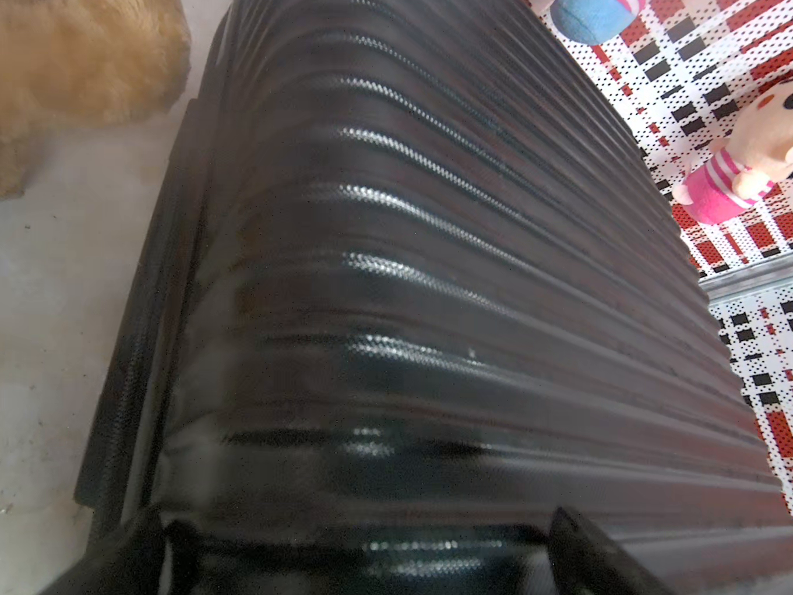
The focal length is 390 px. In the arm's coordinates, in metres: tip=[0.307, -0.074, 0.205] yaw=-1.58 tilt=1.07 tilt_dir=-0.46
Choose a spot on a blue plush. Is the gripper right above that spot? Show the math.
Blue plush: pixel (590, 15)
Where the gripper would land: (352, 528)
Error right in the picture: about 0.221 m
Error up in the picture: about 0.358 m
Picture right, in the arm's axes = (cos(yaw), sin(yaw)) = (cos(-1.58), sin(-1.58)) = (-0.009, -1.000)
Picture up, in the arm's axes = (-sin(yaw), cos(yaw)) = (1.000, -0.009)
Move = error right * picture right + error up * picture up = 0.221 * (-0.009, -1.000) + 0.358 * (1.000, -0.009) = (0.356, -0.224) m
Target = tip + move = (0.307, -0.074) + (0.356, -0.224) = (0.663, -0.298) m
Length of the move = sqrt(0.356^2 + (-0.224)^2) = 0.421 m
Lined up (within 0.02 m)? 0.421 >= 0.02, so no
